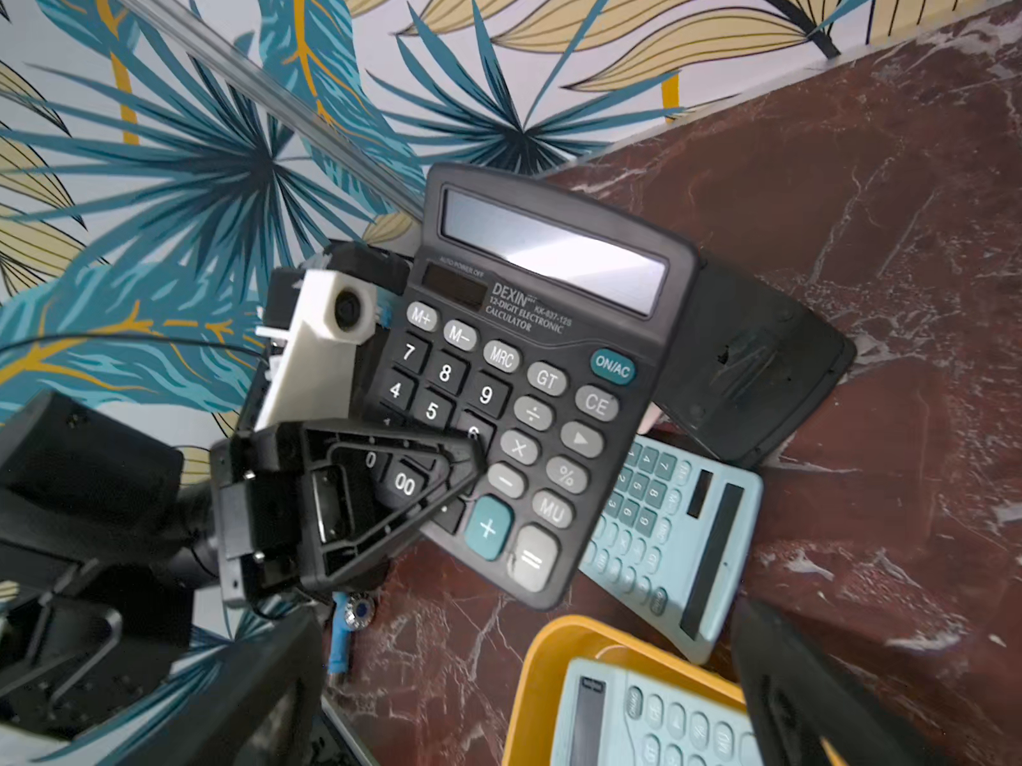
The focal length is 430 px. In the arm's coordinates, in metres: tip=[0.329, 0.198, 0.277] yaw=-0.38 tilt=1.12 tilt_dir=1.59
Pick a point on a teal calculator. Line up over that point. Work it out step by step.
Teal calculator: at (628, 719)
Going straight down, the gripper lands at: (786, 634)
Offset right in the image ≈ -0.103 m
Offset up in the image ≈ -0.047 m
Image right, in the arm's axes = (cos(yaw), sin(yaw)) = (cos(-0.38), sin(-0.38)) = (0.929, -0.371)
Image up, in the arm's axes = (-sin(yaw), cos(yaw)) = (0.371, 0.929)
Move = offset right · image right + offset up · image up = -0.103 · (0.929, -0.371) + (-0.047) · (0.371, 0.929) = (-0.113, -0.005) m
New position = tip + move = (0.329, 0.198) + (-0.113, -0.005) = (0.216, 0.193) m
Distance to move = √((-0.113)² + (-0.005)²) = 0.113 m
Lined up to begin with (within 0.02 m)? 0.113 ≥ 0.02, so no
